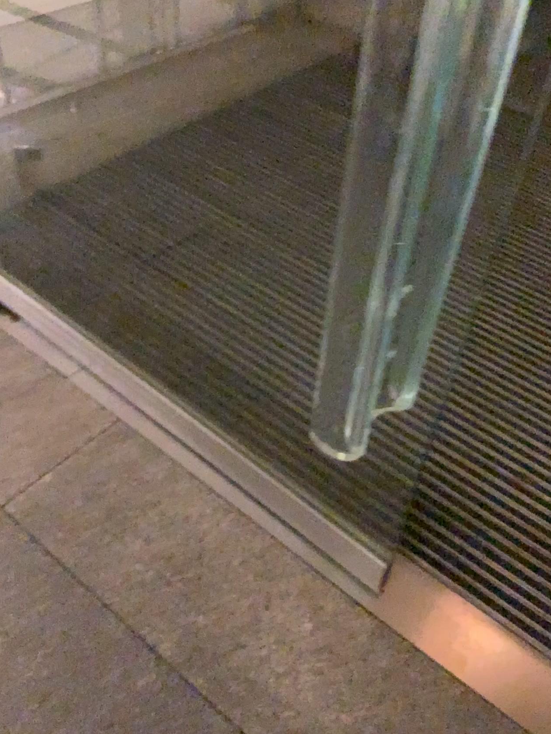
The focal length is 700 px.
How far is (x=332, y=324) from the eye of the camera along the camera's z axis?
188cm

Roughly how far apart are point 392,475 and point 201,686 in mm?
592

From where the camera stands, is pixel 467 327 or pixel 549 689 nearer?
pixel 549 689

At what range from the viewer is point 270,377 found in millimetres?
1730

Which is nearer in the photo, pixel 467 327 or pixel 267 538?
pixel 267 538

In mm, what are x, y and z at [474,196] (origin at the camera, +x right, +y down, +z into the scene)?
(684, -587, 2400)

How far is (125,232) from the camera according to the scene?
2110 millimetres

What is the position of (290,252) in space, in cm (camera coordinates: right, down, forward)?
(4, -34, 208)

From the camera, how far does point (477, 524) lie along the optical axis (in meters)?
1.46

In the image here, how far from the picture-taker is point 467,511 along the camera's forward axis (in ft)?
4.85

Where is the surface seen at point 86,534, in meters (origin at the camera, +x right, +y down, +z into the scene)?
(-0.37, 0.33, 1.39)

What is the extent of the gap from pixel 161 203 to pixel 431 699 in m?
1.62

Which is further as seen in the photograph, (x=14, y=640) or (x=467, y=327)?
(x=467, y=327)

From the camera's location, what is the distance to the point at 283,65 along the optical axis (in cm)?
302

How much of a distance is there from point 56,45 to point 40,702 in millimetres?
2206

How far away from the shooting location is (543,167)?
2.54 m

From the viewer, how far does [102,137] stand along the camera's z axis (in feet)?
8.20

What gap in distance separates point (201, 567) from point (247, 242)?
1.07 meters

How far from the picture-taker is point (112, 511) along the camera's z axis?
1431 millimetres

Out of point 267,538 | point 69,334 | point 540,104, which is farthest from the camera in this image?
point 540,104

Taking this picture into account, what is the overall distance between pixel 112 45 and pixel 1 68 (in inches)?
19.1

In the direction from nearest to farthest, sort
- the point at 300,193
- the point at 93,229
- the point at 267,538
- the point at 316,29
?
the point at 267,538 → the point at 93,229 → the point at 300,193 → the point at 316,29

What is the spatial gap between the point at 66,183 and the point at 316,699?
1.75m
